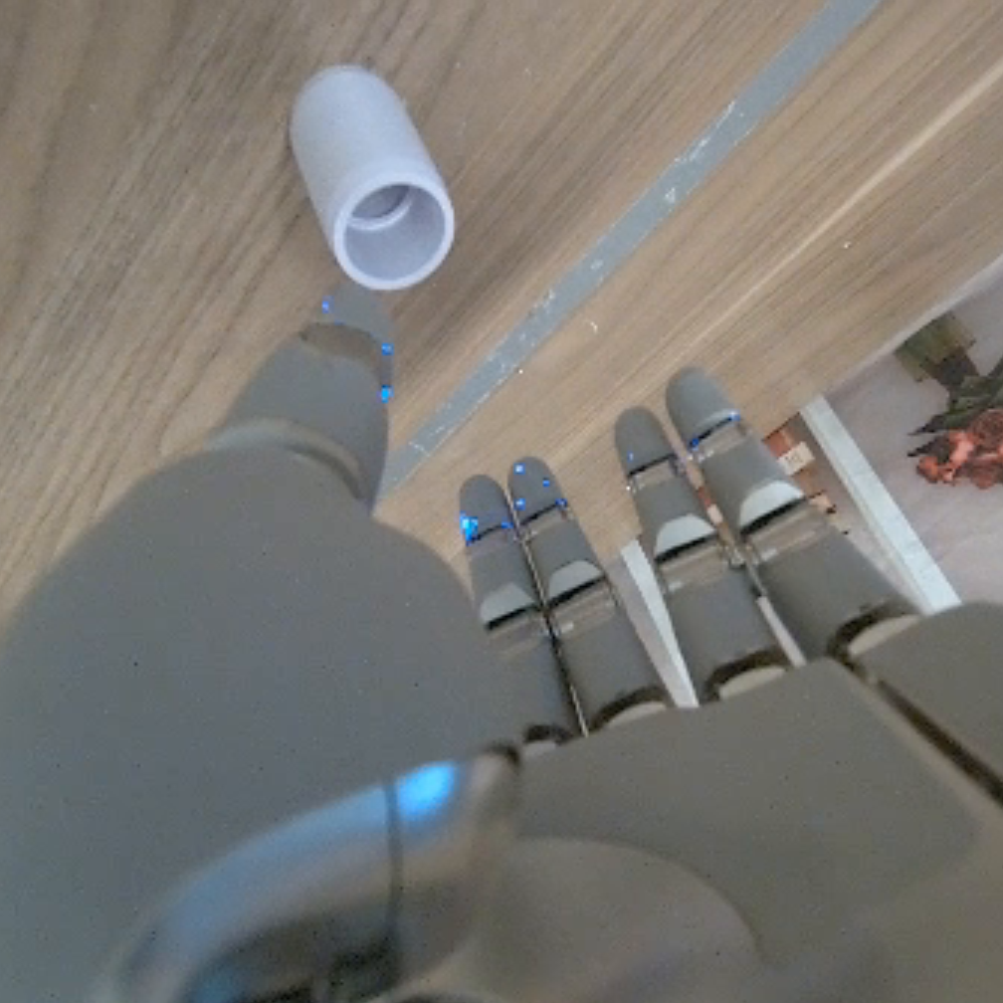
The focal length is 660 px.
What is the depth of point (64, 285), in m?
0.19
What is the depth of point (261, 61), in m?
0.17
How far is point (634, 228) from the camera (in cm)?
27.0
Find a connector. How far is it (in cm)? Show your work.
Location: (371, 177)
Endpoints: (312, 203), (426, 151)
Apparent size = sqrt((426 - 312)^2 + (203 - 151)^2) = 125 px
Real size ≈ 3.1 cm
Depth = focal length * real size / apparent size = 660 * 3.1 / 125 = 16.4 cm
